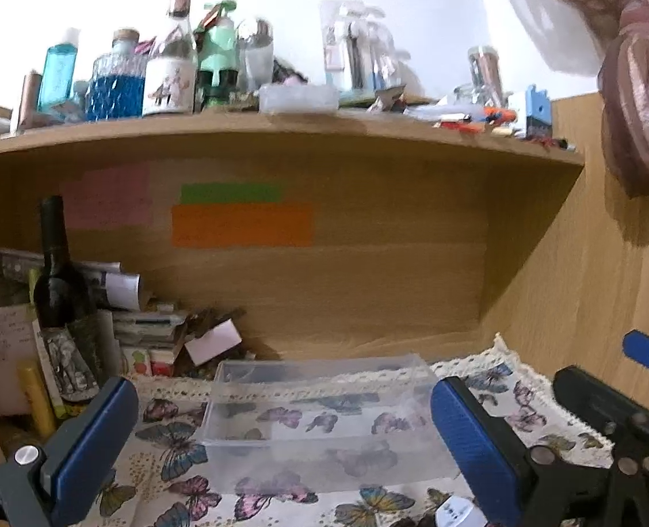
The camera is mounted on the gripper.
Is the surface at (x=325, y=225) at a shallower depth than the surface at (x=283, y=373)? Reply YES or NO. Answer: NO
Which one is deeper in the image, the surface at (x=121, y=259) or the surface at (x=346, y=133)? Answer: surface at (x=121, y=259)
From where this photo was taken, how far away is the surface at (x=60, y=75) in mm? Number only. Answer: 293
